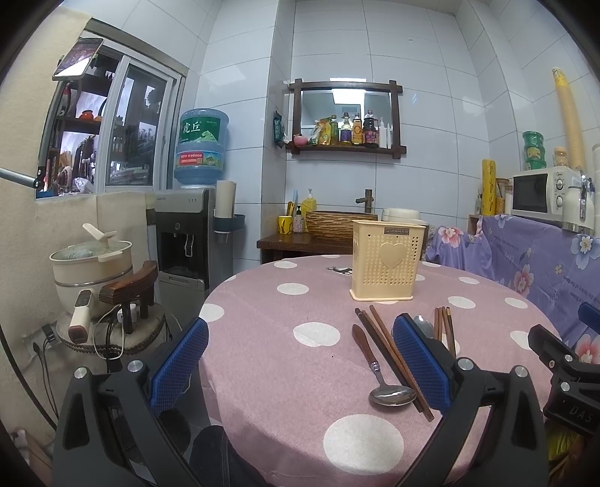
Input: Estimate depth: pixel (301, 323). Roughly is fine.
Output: 354 mm
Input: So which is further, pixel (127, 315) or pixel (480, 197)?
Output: pixel (480, 197)
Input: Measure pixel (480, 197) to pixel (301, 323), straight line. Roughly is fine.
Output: 1507 mm
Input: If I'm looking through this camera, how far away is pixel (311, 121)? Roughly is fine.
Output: 1389 mm
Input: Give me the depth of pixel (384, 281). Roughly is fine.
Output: 430 mm
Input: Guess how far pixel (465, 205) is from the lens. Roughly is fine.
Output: 1248 mm
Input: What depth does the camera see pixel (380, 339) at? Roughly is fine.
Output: 295 mm
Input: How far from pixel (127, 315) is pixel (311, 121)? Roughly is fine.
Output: 1499 mm
